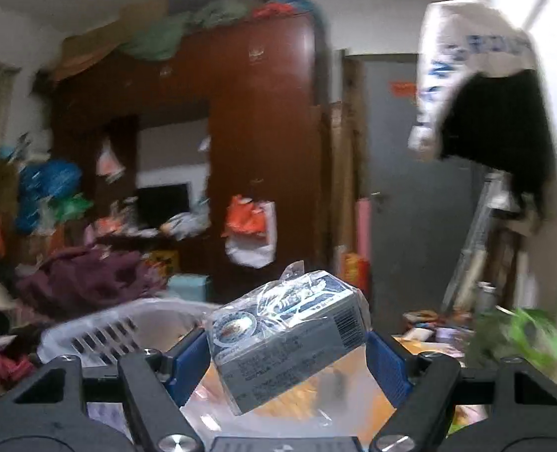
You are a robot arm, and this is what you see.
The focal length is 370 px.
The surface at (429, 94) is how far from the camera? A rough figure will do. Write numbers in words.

one hundred two centimetres

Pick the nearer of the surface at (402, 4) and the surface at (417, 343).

the surface at (417, 343)

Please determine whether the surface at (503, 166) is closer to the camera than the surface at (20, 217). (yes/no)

yes

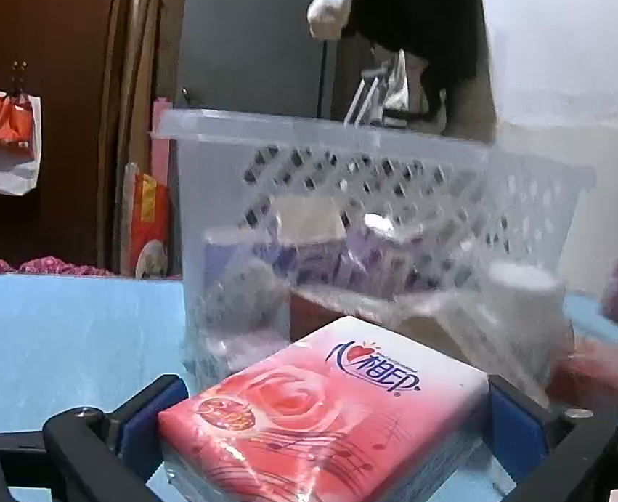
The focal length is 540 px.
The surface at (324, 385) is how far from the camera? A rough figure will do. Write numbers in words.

thirteen centimetres

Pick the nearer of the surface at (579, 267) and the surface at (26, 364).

the surface at (26, 364)

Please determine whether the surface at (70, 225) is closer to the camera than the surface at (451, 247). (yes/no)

no

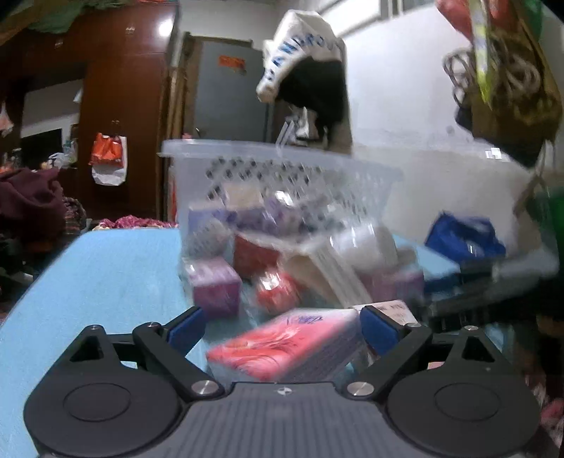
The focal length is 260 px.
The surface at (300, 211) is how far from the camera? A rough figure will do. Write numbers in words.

twenty-eight centimetres

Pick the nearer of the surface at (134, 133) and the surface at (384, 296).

the surface at (384, 296)

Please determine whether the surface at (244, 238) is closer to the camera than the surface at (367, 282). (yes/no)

no

